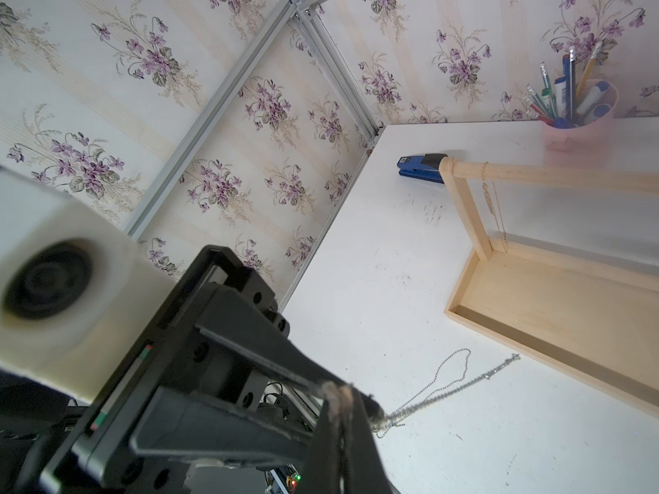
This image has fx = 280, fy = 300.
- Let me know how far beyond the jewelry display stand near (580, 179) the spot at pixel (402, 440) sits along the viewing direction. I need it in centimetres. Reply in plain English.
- The spot at pixel (402, 440) is 20.9 cm farther back.
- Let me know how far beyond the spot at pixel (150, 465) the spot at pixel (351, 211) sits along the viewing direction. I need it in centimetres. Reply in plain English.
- The spot at pixel (351, 211) is 66.1 cm farther back.
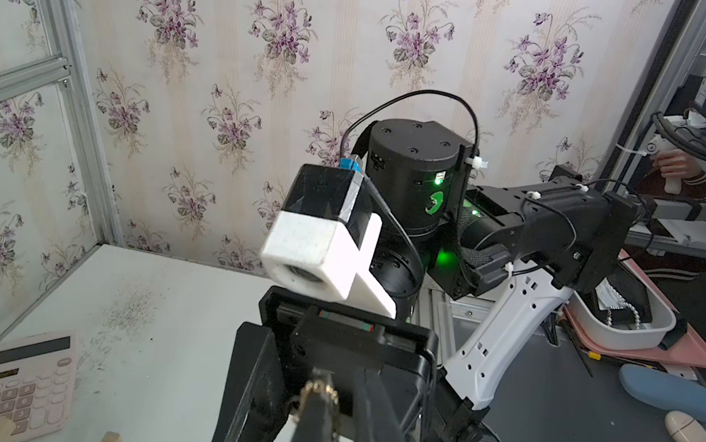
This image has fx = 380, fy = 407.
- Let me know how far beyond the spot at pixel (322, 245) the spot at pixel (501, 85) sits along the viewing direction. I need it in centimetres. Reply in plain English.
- The spot at pixel (501, 85) is 49.8 cm farther back.
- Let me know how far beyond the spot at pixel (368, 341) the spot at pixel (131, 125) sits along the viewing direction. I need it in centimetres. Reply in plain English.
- The spot at pixel (131, 125) is 58.1 cm farther back.
